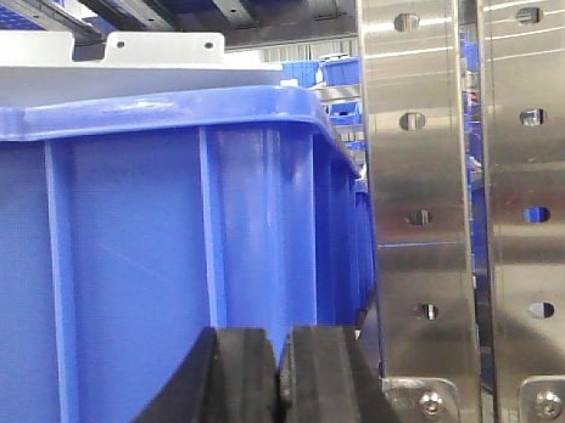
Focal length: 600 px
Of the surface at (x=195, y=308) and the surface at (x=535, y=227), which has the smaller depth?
The surface at (x=195, y=308).
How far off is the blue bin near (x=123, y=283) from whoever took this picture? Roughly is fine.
26 cm.
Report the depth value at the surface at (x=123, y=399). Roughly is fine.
27 cm.
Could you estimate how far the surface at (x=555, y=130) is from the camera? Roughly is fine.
29 cm.
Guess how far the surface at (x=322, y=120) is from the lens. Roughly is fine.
26 cm.
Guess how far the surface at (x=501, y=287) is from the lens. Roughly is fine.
30 cm.
